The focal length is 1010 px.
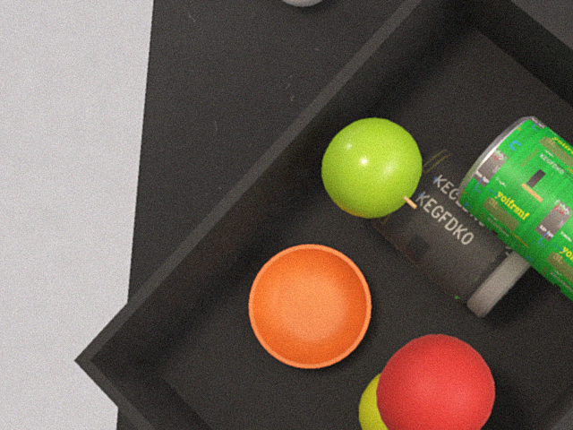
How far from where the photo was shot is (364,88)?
717 millimetres

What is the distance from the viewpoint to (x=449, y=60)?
30.69 inches

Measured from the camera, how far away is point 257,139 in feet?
2.632

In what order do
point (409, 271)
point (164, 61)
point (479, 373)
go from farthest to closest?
point (164, 61) > point (409, 271) > point (479, 373)

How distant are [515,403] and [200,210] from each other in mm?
281

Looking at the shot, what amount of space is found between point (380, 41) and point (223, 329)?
0.258 metres

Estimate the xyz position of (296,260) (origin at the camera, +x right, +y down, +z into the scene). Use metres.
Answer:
(0.008, 0.034, 0.768)

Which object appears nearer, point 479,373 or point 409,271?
point 479,373

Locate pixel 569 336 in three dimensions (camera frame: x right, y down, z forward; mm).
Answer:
(205, 88, 737)

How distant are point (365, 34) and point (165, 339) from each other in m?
0.287

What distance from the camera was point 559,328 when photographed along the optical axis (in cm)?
73.9

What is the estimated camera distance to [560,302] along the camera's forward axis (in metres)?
0.741

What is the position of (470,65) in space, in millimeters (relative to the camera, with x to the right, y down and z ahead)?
(141, -114, 776)

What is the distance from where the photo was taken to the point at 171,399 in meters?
0.756

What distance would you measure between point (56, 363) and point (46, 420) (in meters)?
0.094

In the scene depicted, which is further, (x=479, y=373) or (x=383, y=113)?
(x=383, y=113)

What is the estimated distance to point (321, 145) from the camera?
0.739 meters

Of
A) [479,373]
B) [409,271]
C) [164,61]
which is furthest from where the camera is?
[164,61]

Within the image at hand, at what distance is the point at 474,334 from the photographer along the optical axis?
0.749 metres

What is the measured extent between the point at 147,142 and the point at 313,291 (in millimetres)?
185

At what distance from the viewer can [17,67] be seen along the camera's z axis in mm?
1725

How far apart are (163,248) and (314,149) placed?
15.8 cm
